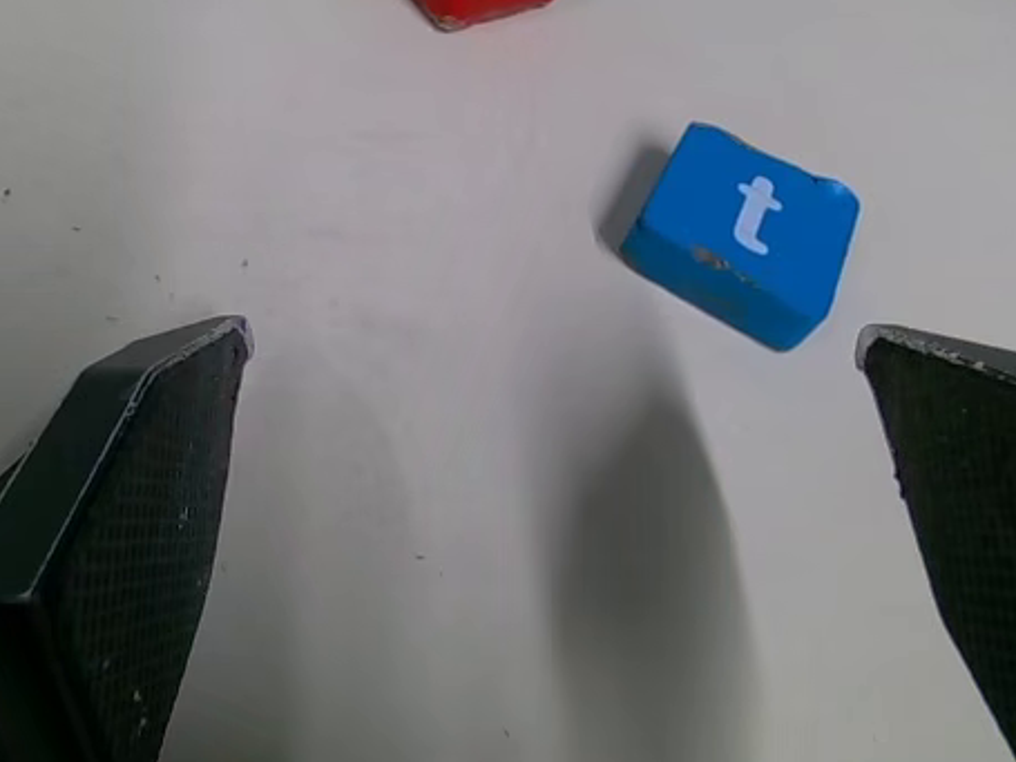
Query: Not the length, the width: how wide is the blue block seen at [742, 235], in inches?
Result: 1.2
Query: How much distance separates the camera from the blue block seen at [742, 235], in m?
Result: 0.137
